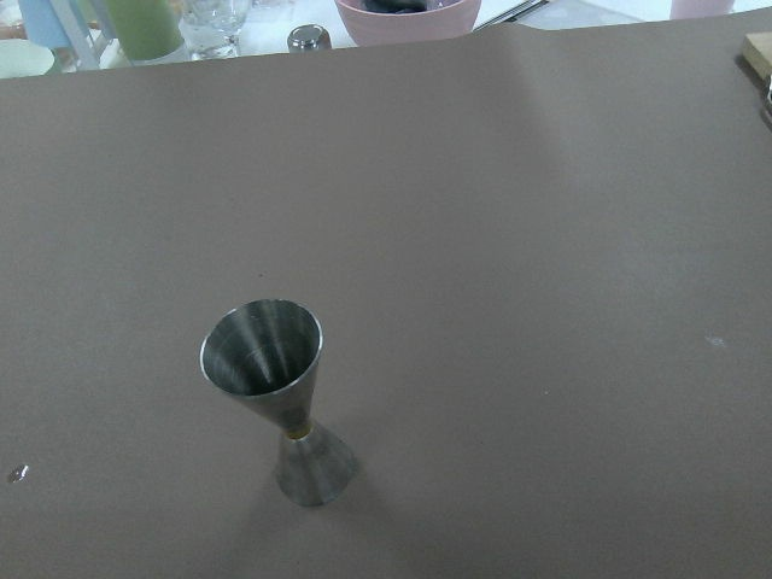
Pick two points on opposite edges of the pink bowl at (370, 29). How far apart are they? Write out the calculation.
True span ≈ 16.1 cm
Opposite edges: (344, 22), (474, 22)
Span in pixels = 474 - 344 = 130 px
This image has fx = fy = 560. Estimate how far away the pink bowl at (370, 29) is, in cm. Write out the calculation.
Distance from the camera = focal length × true span / span in pixels = 560 × 16.1 / 130 = 69.4 cm
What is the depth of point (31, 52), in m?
0.733
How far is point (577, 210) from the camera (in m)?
0.412
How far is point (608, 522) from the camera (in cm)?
27.4
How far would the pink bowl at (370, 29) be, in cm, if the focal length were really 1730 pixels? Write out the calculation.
Distance from the camera = focal length × true span / span in pixels = 1730 × 16.1 / 130 = 214.3 cm
